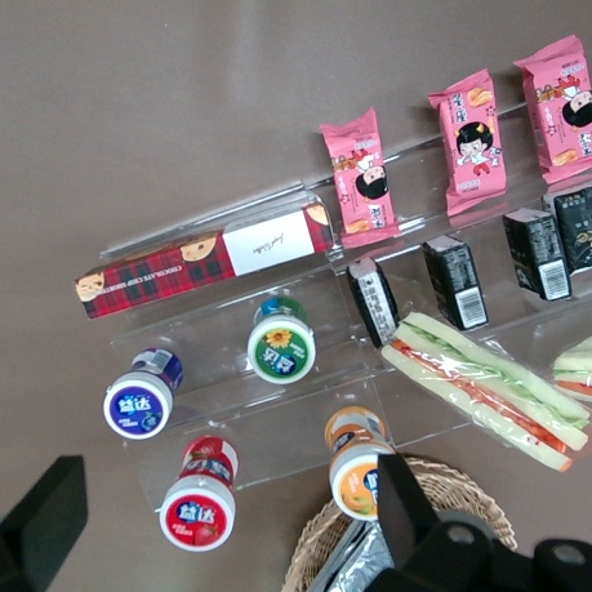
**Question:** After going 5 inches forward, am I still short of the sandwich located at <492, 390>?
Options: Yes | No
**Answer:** Yes

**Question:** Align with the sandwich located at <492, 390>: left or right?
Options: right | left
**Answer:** right

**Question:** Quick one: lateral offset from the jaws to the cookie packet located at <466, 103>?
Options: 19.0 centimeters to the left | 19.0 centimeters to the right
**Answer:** 19.0 centimeters to the right

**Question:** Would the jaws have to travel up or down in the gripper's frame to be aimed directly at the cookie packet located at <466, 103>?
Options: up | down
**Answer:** up

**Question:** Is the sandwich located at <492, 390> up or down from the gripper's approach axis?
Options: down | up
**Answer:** down

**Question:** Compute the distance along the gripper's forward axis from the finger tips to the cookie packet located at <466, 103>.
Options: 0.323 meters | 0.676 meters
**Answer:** 0.323 meters

